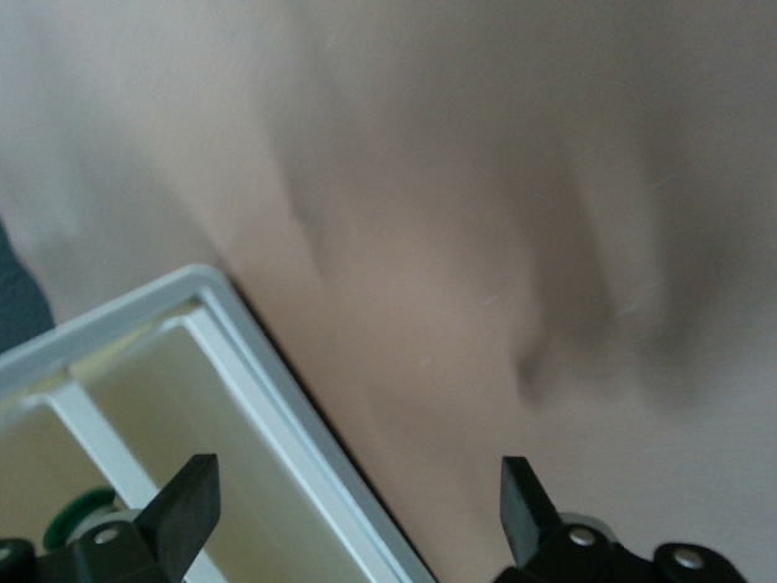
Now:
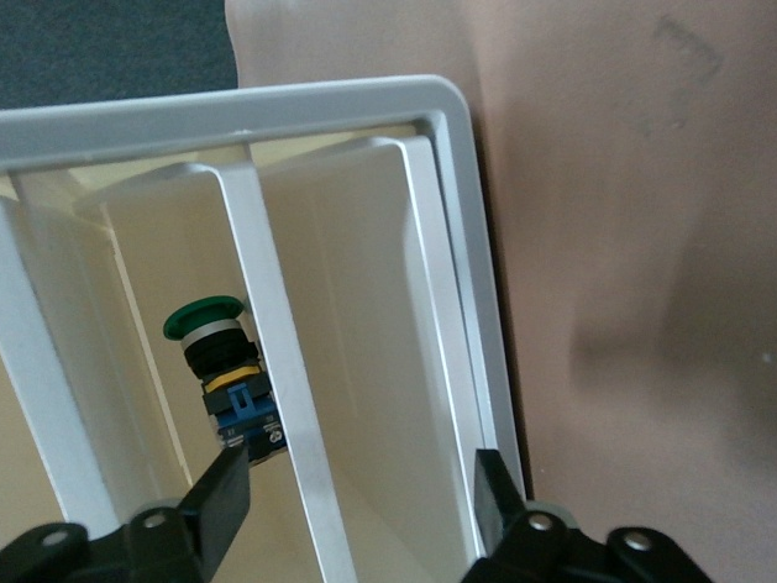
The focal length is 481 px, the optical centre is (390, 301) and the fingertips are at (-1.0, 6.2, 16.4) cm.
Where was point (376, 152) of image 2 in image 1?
[168, 332]
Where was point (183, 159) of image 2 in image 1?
[16, 399]
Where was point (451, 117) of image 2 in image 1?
[214, 287]
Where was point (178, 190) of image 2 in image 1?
[19, 425]
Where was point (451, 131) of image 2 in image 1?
[218, 296]
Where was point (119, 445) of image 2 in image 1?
out of view
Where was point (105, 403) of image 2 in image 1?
out of view
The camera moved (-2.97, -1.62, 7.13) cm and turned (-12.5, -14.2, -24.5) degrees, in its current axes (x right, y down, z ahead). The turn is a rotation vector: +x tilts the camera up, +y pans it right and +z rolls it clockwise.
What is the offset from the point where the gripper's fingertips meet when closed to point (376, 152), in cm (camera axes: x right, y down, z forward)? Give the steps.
In image 1: (168, 332)
Lens distortion: small
With the camera's turn undone = (168, 332) rotated by (12.5, 14.2, 24.5) degrees = (322, 164)
Parallax in x = 322 - 376 = -54 px
Pixels from centre = 322 - 390 = -68 px
Depth = (focal length * move right - pixels from centre * move ahead) / parallax = (481 * (-2.97) - (-68) * 7.13) / (-54) = (-1428.57 - (-484.84)) / (-54) = -943.73 / (-54) = 17.5 cm
Right of the camera = (x - centre x) * depth / focal length = (376 - 390) * 17.5 / 481 = -0.5 cm
Down from the camera = (y - centre y) * depth / focal length = (152 - 301) * 17.5 / 481 = -5.4 cm
Offset = (right, down, depth) - fingertips = (-0.5, -5.4, 17.5) - (-1.0, 6.2, 16.4) = (0.5, -11.6, 1.1) cm
Is that point where the fingertips would close? no
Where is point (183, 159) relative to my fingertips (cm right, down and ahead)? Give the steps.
In image 1: (16, 399)
Lens distortion: small
With the camera's turn undone = (16, 399) rotated by (12.5, 14.2, 24.5) degrees = (188, 170)
Parallax in y = 170 - 159 = 11 px
Pixels from centre = 170 - 301 = -131 px
Depth = (focal length * move down - pixels from centre * move ahead) / parallax = (481 * (-1.62) - (-131) * 7.13) / 11 = (-779.22 - (-934.03)) / 11 = 154.81 / 11 = 14.1 cm
Right of the camera = (x - centre x) * depth / focal length = (183 - 390) * 14.1 / 481 = -6.1 cm
Down from the camera = (y - centre y) * depth / focal length = (159 - 301) * 14.1 / 481 = -4.2 cm
Offset = (right, down, depth) - fingertips = (-6.1, -4.2, 14.1) - (-1.0, 6.2, 16.4) = (-5.1, -10.4, -2.3) cm
Is that point where the fingertips would close? no
